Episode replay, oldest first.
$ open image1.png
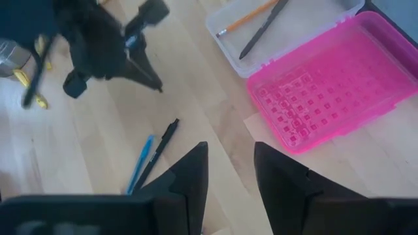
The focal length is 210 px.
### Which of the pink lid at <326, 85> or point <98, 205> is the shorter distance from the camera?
Point <98, 205> is closest.

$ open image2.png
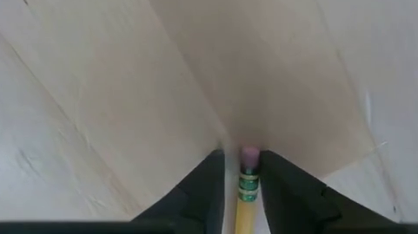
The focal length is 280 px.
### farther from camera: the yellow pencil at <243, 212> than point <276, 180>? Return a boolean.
True

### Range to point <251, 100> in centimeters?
Roughly 9.9 cm.

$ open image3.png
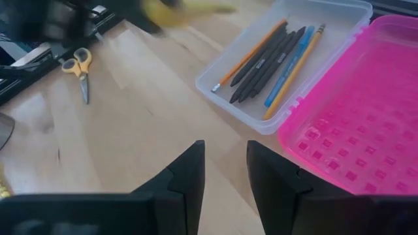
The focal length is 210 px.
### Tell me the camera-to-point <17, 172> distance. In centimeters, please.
Depth: 35.5 cm.

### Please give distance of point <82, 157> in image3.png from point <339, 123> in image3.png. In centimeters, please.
They're about 36.2 cm apart.

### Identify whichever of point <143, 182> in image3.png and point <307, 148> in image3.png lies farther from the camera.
I think point <143, 182> in image3.png.

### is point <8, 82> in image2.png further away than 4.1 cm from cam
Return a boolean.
True

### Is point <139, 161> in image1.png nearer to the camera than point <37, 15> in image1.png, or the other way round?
Point <37, 15> in image1.png is in front.

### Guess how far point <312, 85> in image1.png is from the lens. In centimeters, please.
Roughly 32.3 cm from the viewpoint.

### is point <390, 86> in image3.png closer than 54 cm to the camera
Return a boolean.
True

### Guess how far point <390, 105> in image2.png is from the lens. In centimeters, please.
Estimated at 9.9 cm.

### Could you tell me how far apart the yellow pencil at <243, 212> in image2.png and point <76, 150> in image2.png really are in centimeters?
6.8 cm

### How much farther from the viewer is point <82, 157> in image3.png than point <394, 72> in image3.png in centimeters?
Estimated 8.8 cm.

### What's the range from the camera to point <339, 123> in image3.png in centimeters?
Estimated at 23.0 cm.

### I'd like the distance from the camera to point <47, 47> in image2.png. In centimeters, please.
Depth: 9.4 cm.

